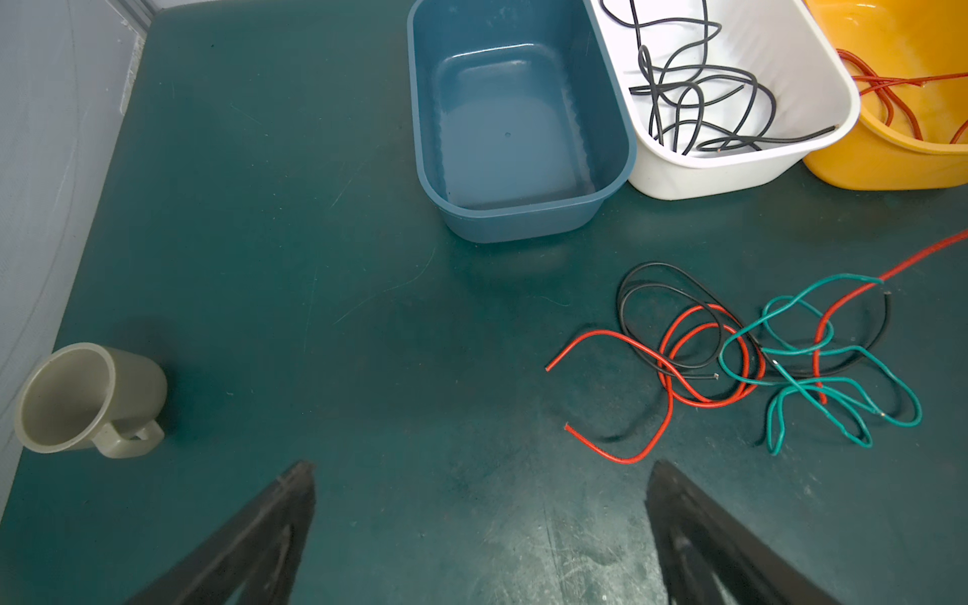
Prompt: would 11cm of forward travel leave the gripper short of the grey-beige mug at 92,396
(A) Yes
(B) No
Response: (A) Yes

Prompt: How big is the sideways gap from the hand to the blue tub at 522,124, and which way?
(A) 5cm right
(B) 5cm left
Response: (A) 5cm right

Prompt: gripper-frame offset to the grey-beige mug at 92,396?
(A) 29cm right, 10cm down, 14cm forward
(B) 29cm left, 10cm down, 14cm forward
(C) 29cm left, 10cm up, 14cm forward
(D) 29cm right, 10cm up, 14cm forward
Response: (B) 29cm left, 10cm down, 14cm forward

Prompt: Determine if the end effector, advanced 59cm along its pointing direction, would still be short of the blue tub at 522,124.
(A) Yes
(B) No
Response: (B) No

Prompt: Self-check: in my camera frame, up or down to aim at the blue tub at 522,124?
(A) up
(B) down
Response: (A) up

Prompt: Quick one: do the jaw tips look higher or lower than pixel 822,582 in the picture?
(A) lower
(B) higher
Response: (B) higher

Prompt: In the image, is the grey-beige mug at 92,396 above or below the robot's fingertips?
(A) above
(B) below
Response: (A) above

